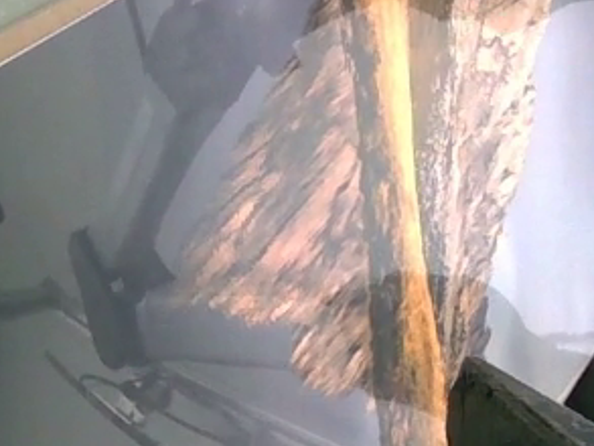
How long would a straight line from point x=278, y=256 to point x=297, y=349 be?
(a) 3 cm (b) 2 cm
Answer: (a)
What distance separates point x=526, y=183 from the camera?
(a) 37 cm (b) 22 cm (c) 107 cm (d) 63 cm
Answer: (a)
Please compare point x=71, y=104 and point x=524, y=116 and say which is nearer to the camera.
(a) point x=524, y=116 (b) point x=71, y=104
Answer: (b)
